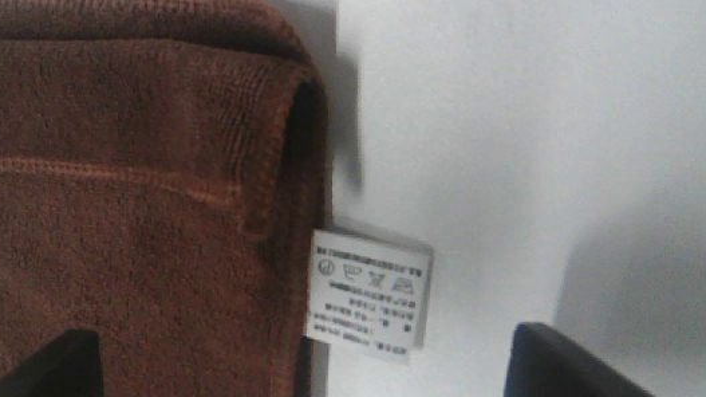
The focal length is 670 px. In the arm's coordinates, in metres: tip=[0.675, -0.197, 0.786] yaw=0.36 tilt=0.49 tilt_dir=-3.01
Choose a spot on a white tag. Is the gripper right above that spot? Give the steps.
White tag: pixel (367, 293)
Spot straight below the gripper: (348, 328)
Error right in the picture: about 0.003 m
Error up in the picture: about 0.008 m
Picture right, in the arm's axes = (cos(yaw), sin(yaw)) = (cos(0.36), sin(0.36)) = (0.936, 0.352)
Picture up, in the arm's axes = (-sin(yaw), cos(yaw)) = (-0.352, 0.936)
Move = error right * picture right + error up * picture up = 0.003 * (0.936, 0.352) + 0.008 * (-0.352, 0.936) = (0.000, 0.009) m
New position = tip + move = (0.675, -0.197) + (0.000, 0.009) = (0.675, -0.188) m
Length of the move = sqrt(0.000^2 + 0.009^2) = 0.009 m
Lined up (within 0.02 m)? 0.009 < 0.02, so yes
